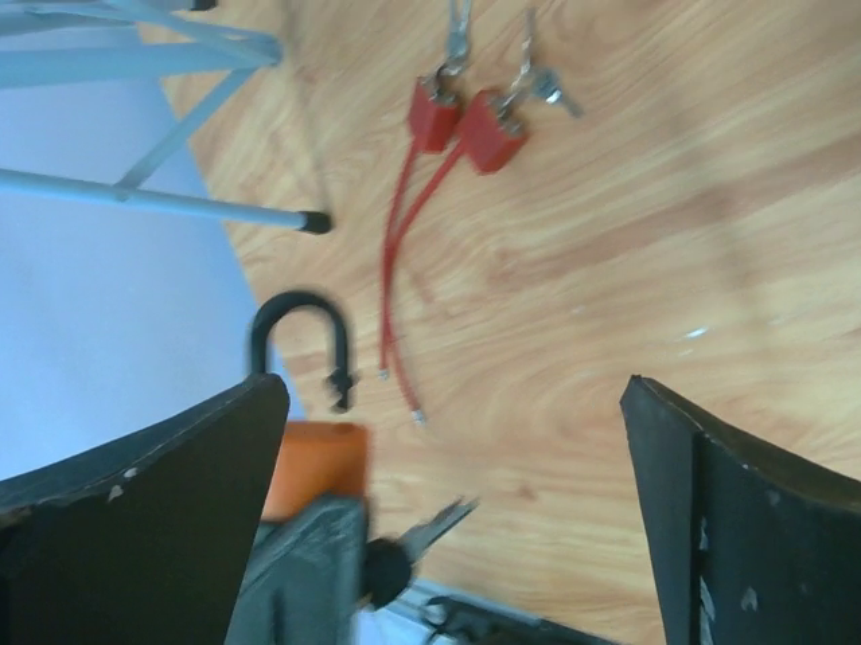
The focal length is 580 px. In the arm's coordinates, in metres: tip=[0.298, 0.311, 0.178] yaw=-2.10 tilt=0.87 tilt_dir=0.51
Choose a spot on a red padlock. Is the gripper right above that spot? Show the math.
Red padlock: pixel (494, 133)
Going straight down, the gripper lands at: (729, 238)
Error right in the image: about -0.120 m
Error up in the image: about 0.033 m
Image right, in the arm's axes = (cos(yaw), sin(yaw)) = (cos(-2.10), sin(-2.10)) = (-0.505, -0.863)
Image up, in the arm's axes = (-sin(yaw), cos(yaw)) = (0.863, -0.505)
Move = error right * image right + error up * image up = -0.120 * (-0.505, -0.863) + 0.033 * (0.863, -0.505) = (0.089, 0.087) m
Target = tip + move = (0.298, 0.311) + (0.089, 0.087) = (0.387, 0.398) m
Distance to move = sqrt(0.089^2 + 0.087^2) = 0.124 m
Lined up (within 0.02 m)? 0.124 >= 0.02, so no
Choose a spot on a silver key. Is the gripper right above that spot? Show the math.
Silver key: pixel (549, 93)
Going straight down, the gripper lands at: (729, 238)
Error right in the image: about -0.099 m
Error up in the image: about 0.052 m
Image right, in the arm's axes = (cos(yaw), sin(yaw)) = (cos(-2.10), sin(-2.10)) = (-0.505, -0.863)
Image up, in the arm's axes = (-sin(yaw), cos(yaw)) = (0.863, -0.505)
Move = error right * image right + error up * image up = -0.099 * (-0.505, -0.863) + 0.052 * (0.863, -0.505) = (0.095, 0.059) m
Target = tip + move = (0.298, 0.311) + (0.095, 0.059) = (0.393, 0.370) m
Distance to move = sqrt(0.095^2 + 0.059^2) = 0.112 m
Lined up (within 0.02 m)? 0.112 >= 0.02, so no
